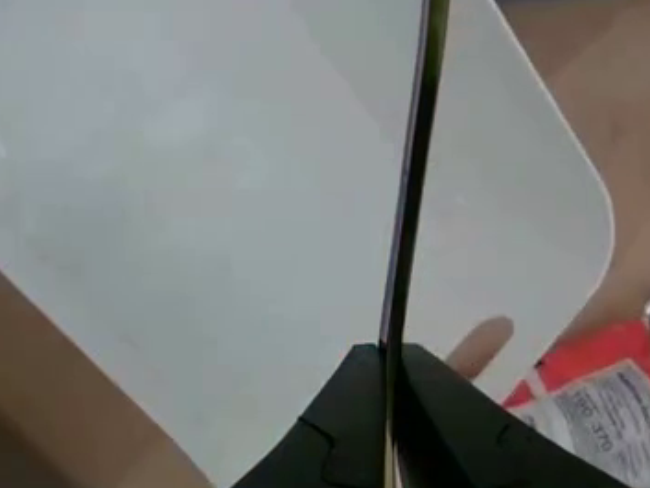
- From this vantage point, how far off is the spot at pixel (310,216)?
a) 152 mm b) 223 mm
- b)
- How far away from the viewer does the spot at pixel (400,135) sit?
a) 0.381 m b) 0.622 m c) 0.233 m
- c)
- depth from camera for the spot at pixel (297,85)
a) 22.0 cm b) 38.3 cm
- a)
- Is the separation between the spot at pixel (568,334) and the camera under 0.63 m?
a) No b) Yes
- b)
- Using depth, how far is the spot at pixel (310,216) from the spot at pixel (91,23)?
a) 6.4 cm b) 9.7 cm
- b)
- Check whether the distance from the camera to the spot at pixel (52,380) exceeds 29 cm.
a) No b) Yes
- a)
